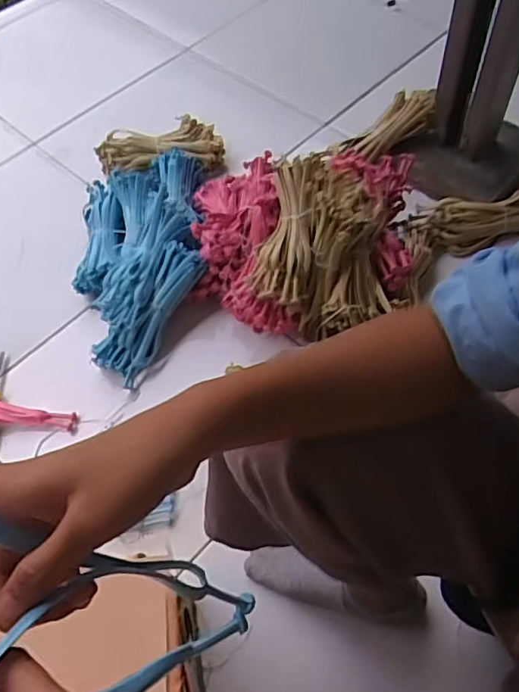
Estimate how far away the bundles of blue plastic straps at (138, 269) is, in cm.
90.1
